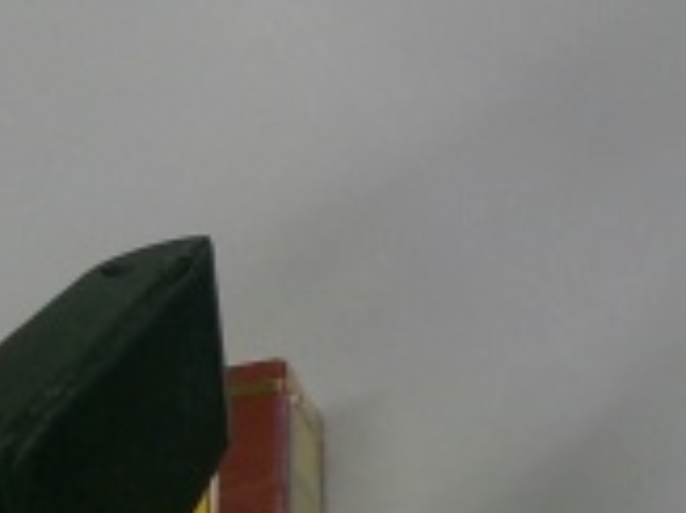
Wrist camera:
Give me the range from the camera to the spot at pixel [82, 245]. approximately 0.203 metres
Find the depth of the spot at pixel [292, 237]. approximately 0.192 metres
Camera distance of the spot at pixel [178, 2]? approximately 0.242 metres
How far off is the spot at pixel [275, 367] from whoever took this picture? approximately 0.150 metres
